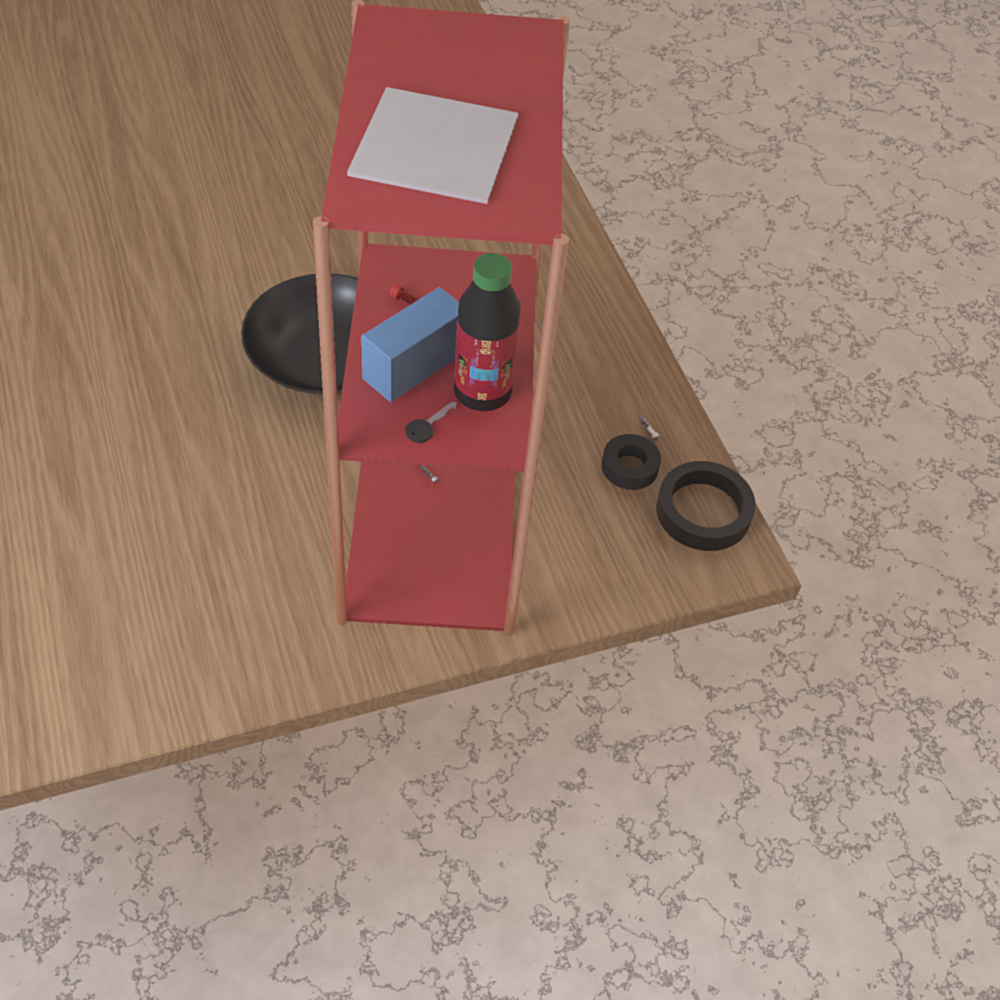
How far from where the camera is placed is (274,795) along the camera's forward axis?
85.69 inches

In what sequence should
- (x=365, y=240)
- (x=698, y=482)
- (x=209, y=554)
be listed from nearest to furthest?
(x=365, y=240) → (x=209, y=554) → (x=698, y=482)

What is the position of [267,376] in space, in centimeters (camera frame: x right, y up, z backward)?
(-25.3, 13.4, -147.7)

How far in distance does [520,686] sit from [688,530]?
0.977m

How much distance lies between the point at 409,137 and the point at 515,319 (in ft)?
0.595

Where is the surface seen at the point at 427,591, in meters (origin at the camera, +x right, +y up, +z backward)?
(-0.073, -0.092, -1.361)

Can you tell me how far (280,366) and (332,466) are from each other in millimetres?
424

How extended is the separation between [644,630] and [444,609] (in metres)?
0.203

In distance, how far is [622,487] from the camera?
1.463 meters

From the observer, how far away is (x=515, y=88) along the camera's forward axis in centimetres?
103.4

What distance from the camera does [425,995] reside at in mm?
2003

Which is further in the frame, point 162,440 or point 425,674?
point 162,440

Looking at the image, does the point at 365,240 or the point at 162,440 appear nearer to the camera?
the point at 365,240

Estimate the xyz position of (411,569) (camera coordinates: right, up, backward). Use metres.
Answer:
(-0.090, -0.070, -1.376)

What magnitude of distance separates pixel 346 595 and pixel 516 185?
1.728 ft

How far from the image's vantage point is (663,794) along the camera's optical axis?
2.222 meters

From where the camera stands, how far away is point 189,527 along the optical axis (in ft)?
4.582

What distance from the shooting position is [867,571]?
251.9 centimetres

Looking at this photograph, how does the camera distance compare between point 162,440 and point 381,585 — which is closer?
point 381,585

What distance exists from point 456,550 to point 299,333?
352 millimetres

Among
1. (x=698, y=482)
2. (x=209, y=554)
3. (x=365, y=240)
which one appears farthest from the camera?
(x=698, y=482)

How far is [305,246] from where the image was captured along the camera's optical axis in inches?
65.31

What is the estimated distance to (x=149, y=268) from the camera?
161.9 cm
